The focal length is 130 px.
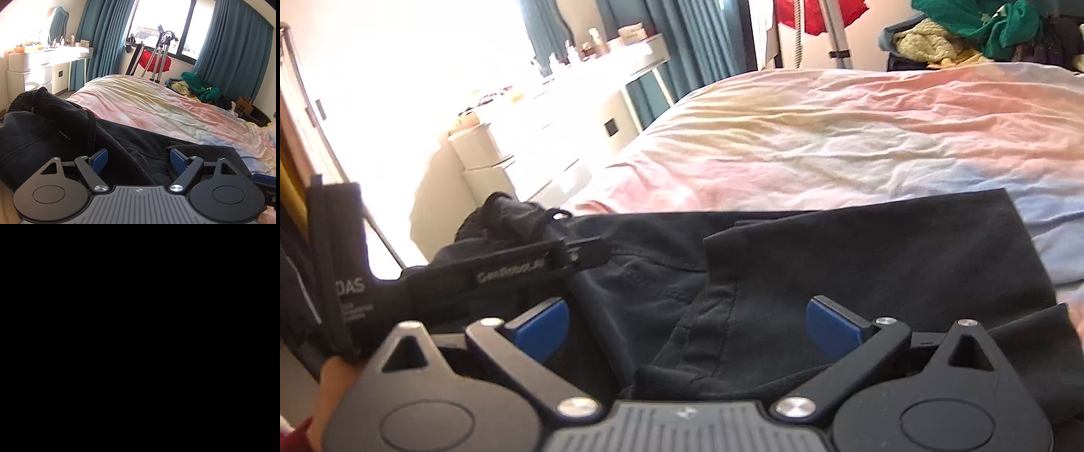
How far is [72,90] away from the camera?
2.063 metres

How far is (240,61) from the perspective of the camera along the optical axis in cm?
140.0

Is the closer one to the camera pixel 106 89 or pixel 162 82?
pixel 106 89

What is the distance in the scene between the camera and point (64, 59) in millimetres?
1145

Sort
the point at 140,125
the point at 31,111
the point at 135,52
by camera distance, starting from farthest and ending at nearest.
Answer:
the point at 135,52 > the point at 140,125 > the point at 31,111

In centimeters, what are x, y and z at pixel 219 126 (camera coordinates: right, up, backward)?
(42.6, -4.1, -58.7)

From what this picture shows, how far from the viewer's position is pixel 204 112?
0.665 m

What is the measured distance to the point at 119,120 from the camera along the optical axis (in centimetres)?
38.5

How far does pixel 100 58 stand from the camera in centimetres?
178.1

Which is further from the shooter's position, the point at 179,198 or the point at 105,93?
the point at 105,93

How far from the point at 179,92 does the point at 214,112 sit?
89.5 cm

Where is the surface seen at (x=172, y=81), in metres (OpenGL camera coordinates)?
(0.436, 0.513, -1.619)

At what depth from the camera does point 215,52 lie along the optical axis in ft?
4.666

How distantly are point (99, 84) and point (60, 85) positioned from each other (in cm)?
167.5

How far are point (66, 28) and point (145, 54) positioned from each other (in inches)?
47.71

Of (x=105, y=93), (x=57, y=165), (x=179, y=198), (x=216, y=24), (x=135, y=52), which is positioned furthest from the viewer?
(x=216, y=24)

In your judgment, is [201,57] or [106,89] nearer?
[106,89]

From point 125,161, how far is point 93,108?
25.2 centimetres

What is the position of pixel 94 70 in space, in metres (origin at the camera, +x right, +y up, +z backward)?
(-0.716, 0.785, -1.853)

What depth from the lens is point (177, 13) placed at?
1.459 m

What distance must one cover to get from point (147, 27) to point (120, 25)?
47.0 cm

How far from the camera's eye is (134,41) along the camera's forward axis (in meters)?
1.777

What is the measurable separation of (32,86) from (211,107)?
142.1 centimetres
